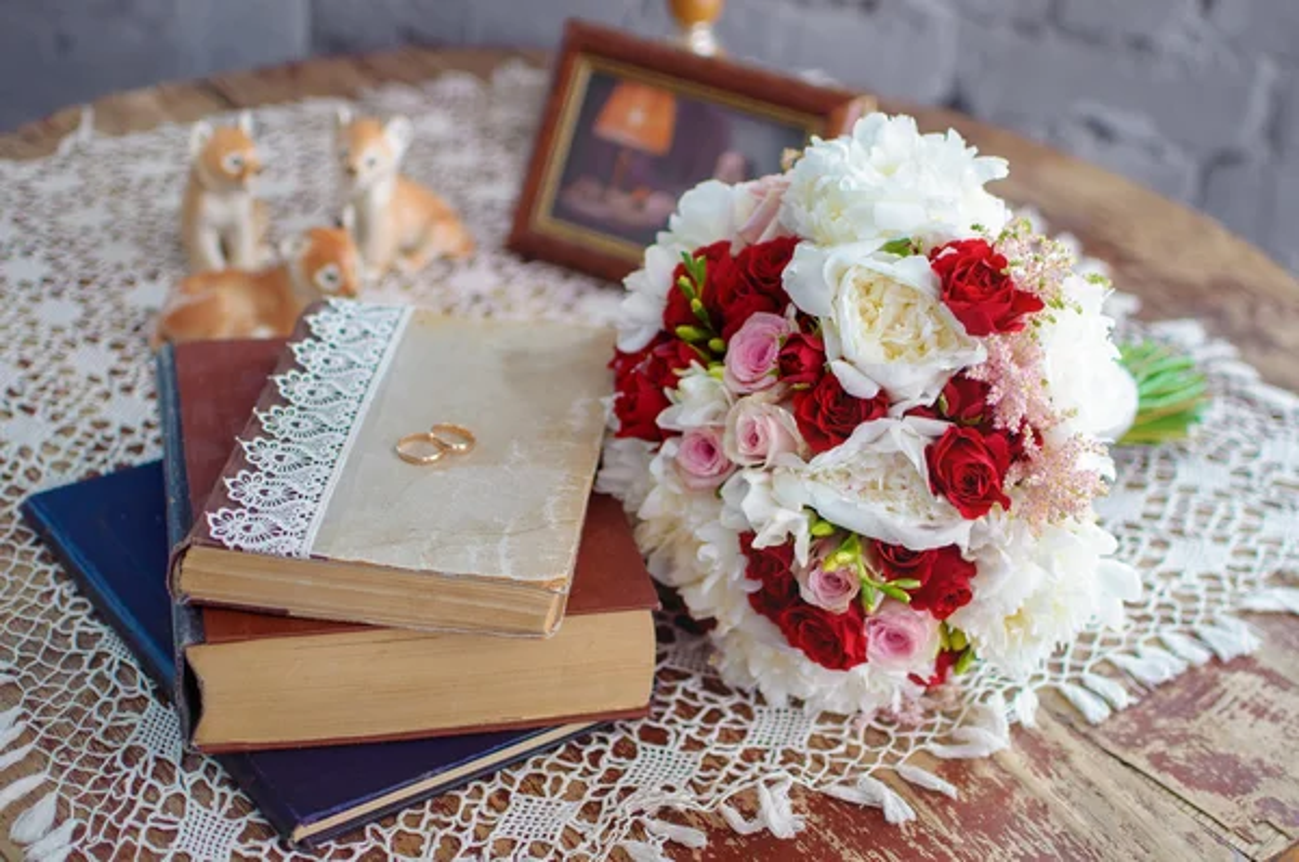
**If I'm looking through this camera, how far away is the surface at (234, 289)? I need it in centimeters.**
about 107.7 centimeters

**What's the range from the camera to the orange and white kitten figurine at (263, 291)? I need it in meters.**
about 1.078 meters

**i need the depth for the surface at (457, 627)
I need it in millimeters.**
about 793 millimeters

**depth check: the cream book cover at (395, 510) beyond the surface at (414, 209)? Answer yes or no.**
no

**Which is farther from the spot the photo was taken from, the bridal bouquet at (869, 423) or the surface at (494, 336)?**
the surface at (494, 336)

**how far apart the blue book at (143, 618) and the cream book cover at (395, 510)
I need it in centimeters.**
about 12.2 centimeters

